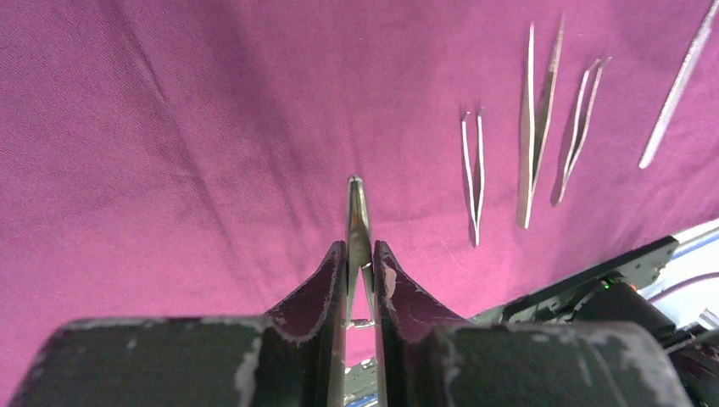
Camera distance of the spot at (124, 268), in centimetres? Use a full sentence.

The spot at (124, 268) lies at roughly 16.2 cm from the camera.

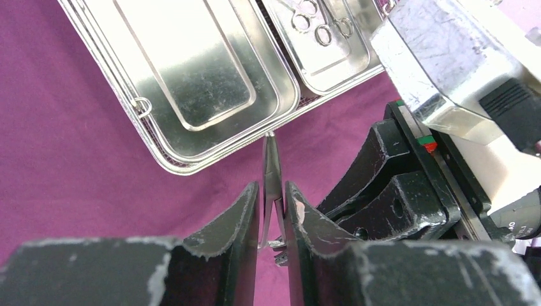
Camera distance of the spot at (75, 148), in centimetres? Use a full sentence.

The spot at (75, 148) lies at roughly 27.0 cm from the camera.

